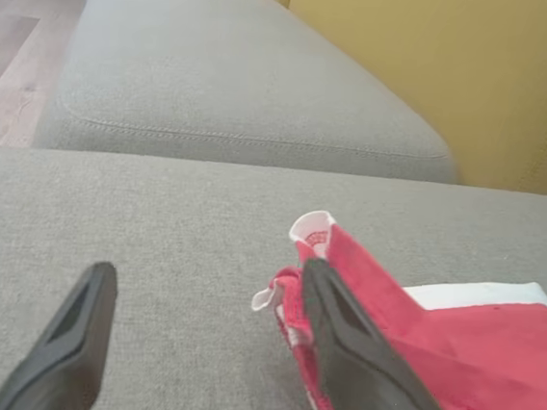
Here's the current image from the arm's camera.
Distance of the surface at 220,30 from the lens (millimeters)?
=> 850 mm
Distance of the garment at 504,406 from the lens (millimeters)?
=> 143 mm
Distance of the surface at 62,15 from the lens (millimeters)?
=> 2199 mm
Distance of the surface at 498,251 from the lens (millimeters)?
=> 363 mm
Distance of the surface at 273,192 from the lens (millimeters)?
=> 380 mm
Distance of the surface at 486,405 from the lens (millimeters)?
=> 144 mm
